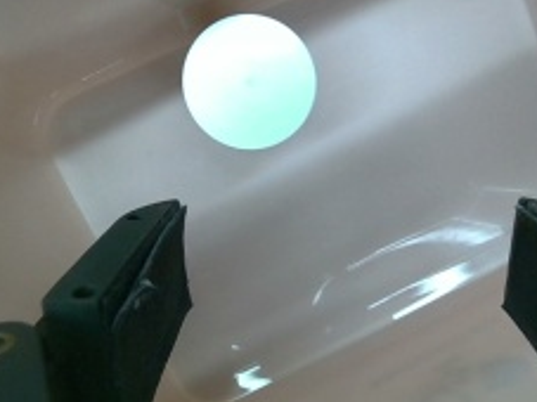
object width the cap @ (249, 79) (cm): 4.0
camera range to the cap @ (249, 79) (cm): 15.3
